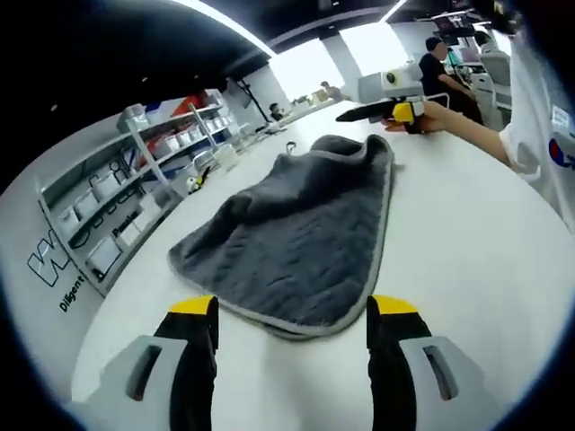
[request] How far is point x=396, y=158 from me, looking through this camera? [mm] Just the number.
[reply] 265
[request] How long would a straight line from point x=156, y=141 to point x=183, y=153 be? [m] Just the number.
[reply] 0.646
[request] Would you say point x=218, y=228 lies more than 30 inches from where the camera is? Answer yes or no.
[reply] no
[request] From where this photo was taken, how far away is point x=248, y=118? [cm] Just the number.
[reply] 516.3
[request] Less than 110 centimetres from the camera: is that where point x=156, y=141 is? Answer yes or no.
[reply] no
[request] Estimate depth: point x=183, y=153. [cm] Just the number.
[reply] 316.7
